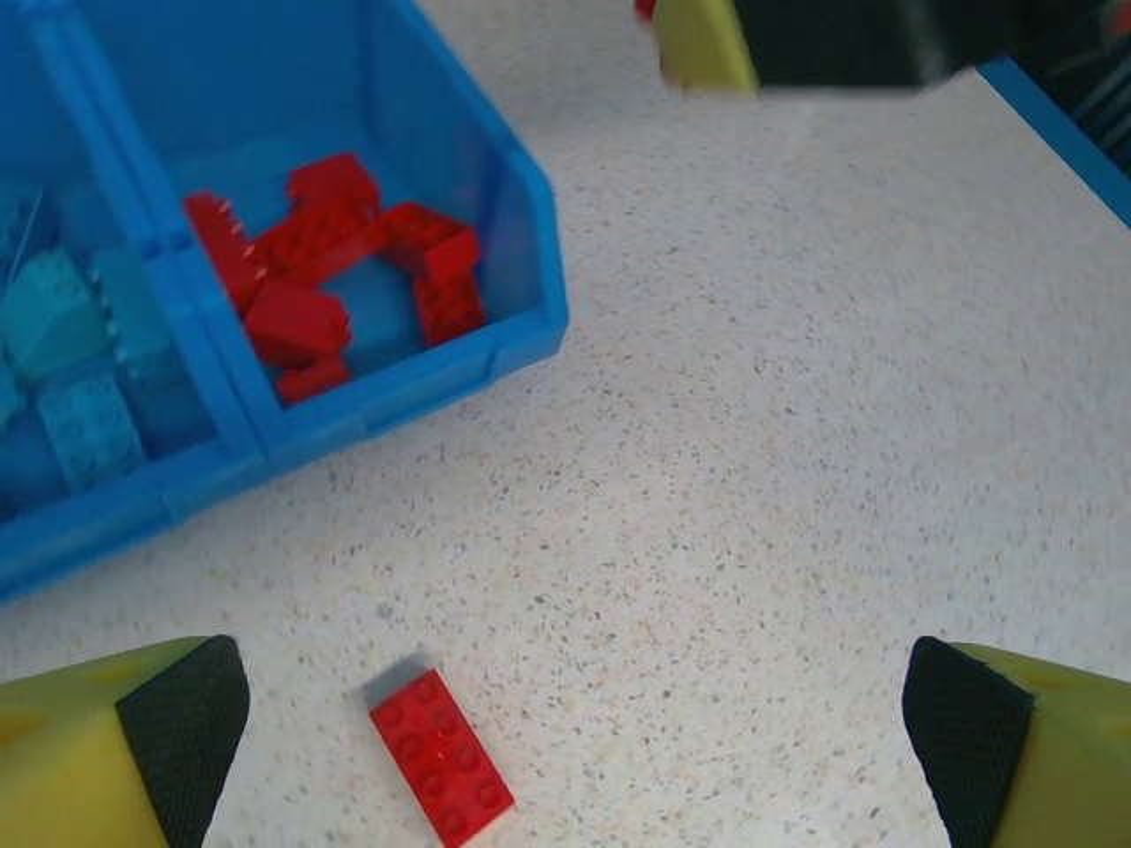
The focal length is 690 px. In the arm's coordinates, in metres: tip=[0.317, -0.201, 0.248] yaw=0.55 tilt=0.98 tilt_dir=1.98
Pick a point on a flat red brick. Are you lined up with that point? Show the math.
Flat red brick: pixel (442, 757)
Going straight down, the gripper lands at: (465, 752)
Gap right in the image ≈ -0.010 m
Gap up in the image ≈ -0.002 m
Image right, in the arm's axes = (cos(yaw), sin(yaw)) = (cos(0.55), sin(0.55)) = (0.853, 0.523)
Image up, in the arm's axes = (-sin(yaw), cos(yaw)) = (-0.523, 0.853)
Move = gap right × image right + gap up × image up = -0.010 × (0.853, 0.523) + (-0.002) × (-0.523, 0.853) = (-0.007, -0.007) m
Target = tip + move = (0.317, -0.201) + (-0.007, -0.007) = (0.310, -0.208) m
Length of the move = √((-0.007)² + (-0.007)²) = 0.010 m
Lined up (within 0.02 m)? 0.010 < 0.02, so yes
